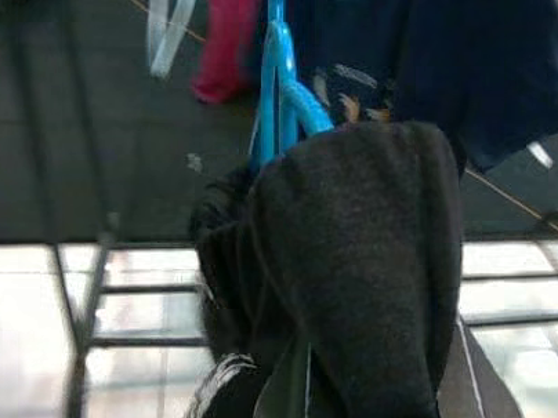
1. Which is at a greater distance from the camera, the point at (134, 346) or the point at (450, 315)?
the point at (134, 346)
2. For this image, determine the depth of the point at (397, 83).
0.565 m
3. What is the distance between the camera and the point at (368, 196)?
0.078 m
